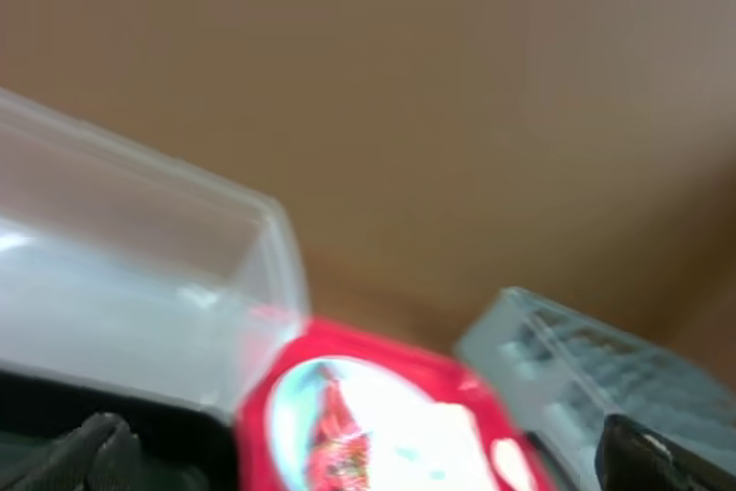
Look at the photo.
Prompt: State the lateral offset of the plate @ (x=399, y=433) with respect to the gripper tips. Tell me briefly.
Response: 2.8 cm right.

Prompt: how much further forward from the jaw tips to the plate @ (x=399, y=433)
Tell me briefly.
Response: Approximately 23.6 cm.

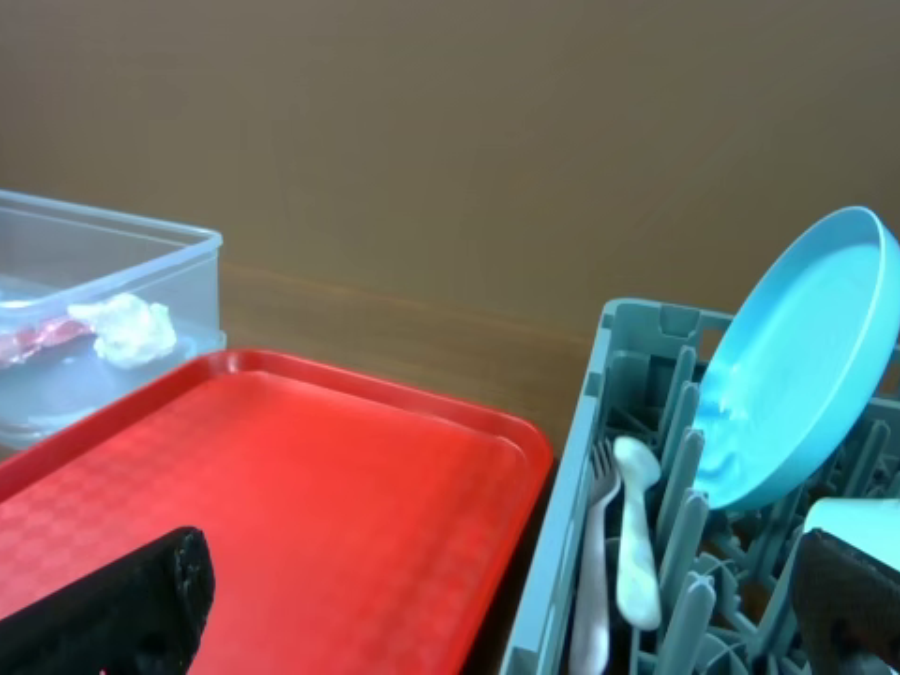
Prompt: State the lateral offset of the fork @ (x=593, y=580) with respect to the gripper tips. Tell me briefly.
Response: 4.3 cm right.

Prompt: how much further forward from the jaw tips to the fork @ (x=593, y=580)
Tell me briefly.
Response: Approximately 14.5 cm.

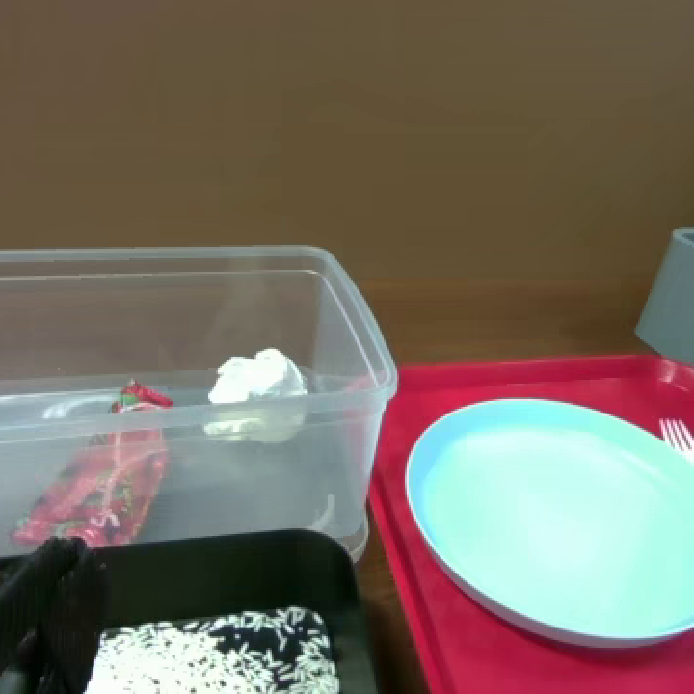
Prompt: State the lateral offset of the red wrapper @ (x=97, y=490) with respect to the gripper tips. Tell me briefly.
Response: 12.4 cm left.

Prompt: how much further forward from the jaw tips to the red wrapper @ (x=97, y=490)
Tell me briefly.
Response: Approximately 12.9 cm.

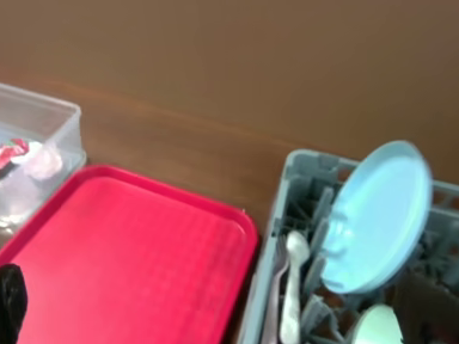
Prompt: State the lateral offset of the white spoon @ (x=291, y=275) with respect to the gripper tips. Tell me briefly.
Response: 9.5 cm right.

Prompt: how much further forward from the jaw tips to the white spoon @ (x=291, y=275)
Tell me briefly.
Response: Approximately 28.3 cm.

